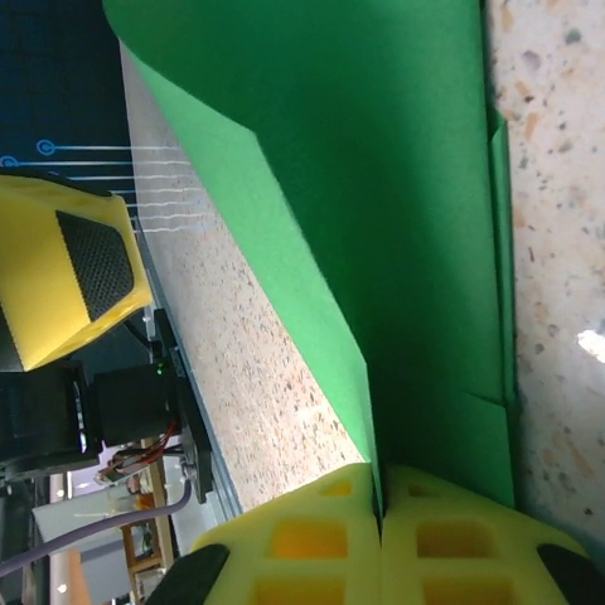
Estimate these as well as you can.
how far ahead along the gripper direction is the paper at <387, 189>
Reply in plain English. Looking down the gripper's axis, the fingertips are behind the paper at <387, 189> by 0.8 cm.
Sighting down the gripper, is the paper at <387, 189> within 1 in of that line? No.
